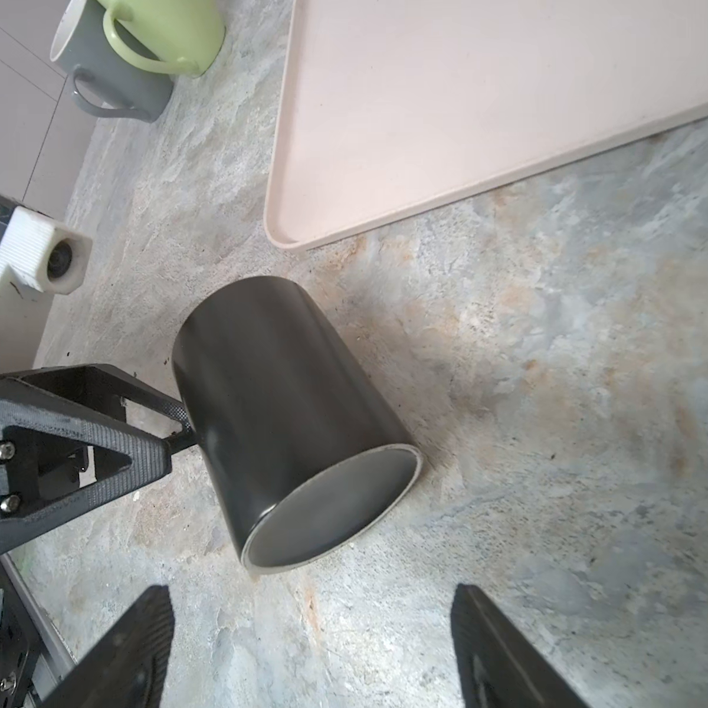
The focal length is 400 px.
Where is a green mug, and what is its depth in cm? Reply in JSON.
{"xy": [177, 28], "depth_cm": 39.0}
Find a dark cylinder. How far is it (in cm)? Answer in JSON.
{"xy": [311, 453], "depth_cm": 13.4}
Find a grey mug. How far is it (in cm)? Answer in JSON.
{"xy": [138, 92], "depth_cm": 45.3}
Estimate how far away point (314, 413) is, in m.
0.14
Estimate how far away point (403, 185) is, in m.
0.23
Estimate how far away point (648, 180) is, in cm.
15.8
